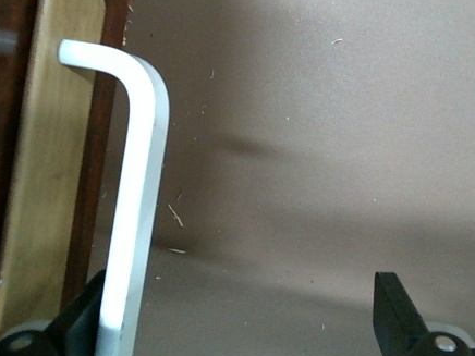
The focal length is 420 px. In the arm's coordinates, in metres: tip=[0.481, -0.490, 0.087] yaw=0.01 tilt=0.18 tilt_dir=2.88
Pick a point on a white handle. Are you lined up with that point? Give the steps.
White handle: at (147, 127)
Spot straight below the gripper: (290, 214)
Offset right in the picture ~ -0.012 m
Offset up in the picture ~ 0.063 m
Picture right, in the arm's axes = (cos(yaw), sin(yaw)) = (cos(0.01), sin(0.01)) = (1.000, 0.010)
Picture up, in the arm's axes = (-sin(yaw), cos(yaw)) = (-0.010, 1.000)
Move = offset right * picture right + offset up * picture up = -0.012 * (1.000, 0.010) + 0.063 * (-0.010, 1.000) = (-0.013, 0.063) m
Target = tip + move = (0.481, -0.490) + (-0.013, 0.063) = (0.468, -0.427) m
Distance to move = sqrt((-0.013)**2 + 0.063**2) = 0.064 m
Lined up (within 0.02 m)? 0.064 >= 0.02, so no
